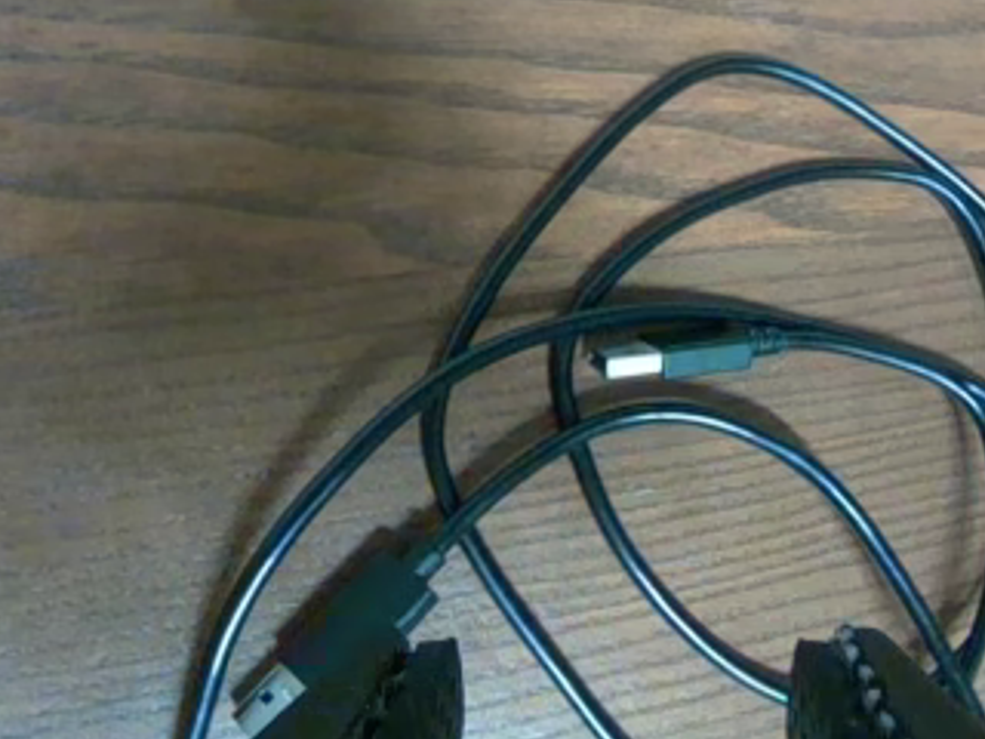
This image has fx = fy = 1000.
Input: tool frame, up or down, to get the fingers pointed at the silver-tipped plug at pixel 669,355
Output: In the tool frame, pointing straight at the silver-tipped plug at pixel 669,355 requires the gripper to move down.
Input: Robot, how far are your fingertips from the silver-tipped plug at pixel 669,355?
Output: Around 11.6 cm to the silver-tipped plug at pixel 669,355.
